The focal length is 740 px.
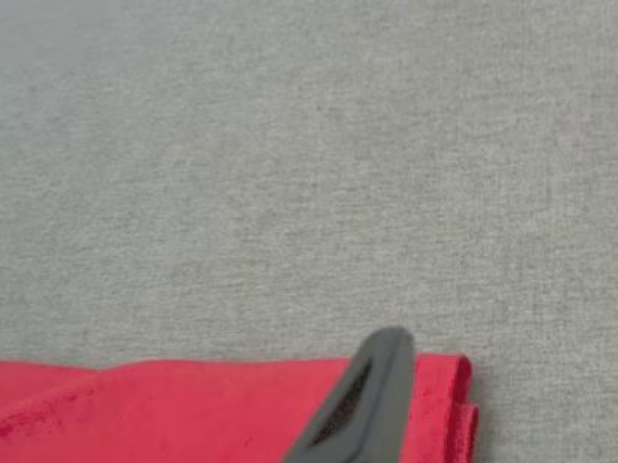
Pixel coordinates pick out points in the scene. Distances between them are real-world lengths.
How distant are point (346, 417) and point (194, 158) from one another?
0.804ft

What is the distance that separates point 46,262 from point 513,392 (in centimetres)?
20.3

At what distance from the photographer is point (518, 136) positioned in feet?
0.831

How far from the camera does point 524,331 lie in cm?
21.0

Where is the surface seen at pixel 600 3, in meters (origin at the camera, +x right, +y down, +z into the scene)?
(0.112, -0.092, 0.277)

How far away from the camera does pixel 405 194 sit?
10.29 inches

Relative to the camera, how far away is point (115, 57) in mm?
409

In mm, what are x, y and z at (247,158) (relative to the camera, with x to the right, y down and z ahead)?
(-22, -28, 310)

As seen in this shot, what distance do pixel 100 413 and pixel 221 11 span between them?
21.5 cm

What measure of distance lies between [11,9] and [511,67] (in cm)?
35.4

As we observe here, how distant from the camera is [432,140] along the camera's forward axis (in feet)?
0.889

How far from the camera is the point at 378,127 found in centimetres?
28.7

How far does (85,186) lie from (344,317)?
0.151 meters

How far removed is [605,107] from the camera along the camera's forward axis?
9.59 inches

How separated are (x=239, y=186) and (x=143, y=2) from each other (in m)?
0.182

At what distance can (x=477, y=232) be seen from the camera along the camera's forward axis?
237 mm

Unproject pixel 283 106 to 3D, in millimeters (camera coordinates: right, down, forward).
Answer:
(-8, -51, 321)

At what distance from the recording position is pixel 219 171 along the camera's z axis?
314mm
